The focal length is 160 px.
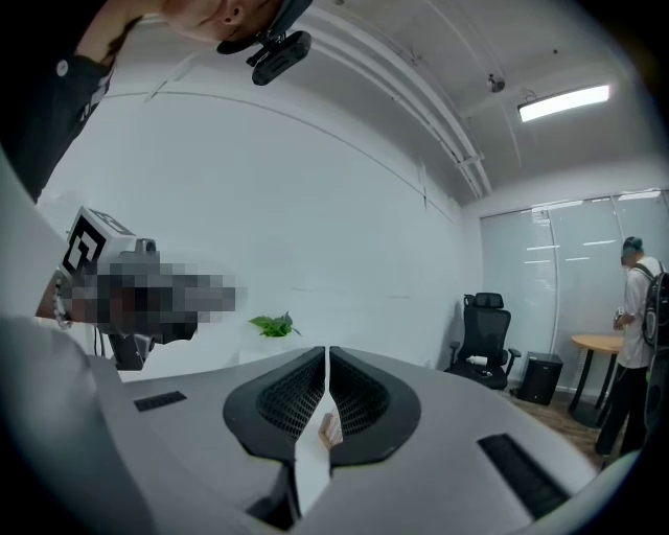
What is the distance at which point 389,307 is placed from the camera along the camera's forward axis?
3.660ft

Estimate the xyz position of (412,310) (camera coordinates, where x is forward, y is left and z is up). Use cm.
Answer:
(126.2, -68.9, -37.8)

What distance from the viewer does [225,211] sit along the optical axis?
63.3cm

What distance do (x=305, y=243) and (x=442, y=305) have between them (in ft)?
5.523

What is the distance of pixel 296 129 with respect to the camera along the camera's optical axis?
0.812 metres

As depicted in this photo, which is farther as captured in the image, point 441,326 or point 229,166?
point 441,326

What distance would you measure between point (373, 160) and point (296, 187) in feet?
2.496

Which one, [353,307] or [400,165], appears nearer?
[353,307]

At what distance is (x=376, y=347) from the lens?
3.406ft

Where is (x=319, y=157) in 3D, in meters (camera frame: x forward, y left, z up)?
(0.889, 0.087, 0.705)

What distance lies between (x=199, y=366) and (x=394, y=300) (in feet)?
4.158

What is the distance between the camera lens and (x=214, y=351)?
573 mm

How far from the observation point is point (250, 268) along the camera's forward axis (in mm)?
687

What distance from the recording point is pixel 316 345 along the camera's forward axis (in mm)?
815

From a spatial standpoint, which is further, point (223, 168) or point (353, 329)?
point (353, 329)

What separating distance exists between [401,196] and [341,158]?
2.111ft

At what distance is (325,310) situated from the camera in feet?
2.828
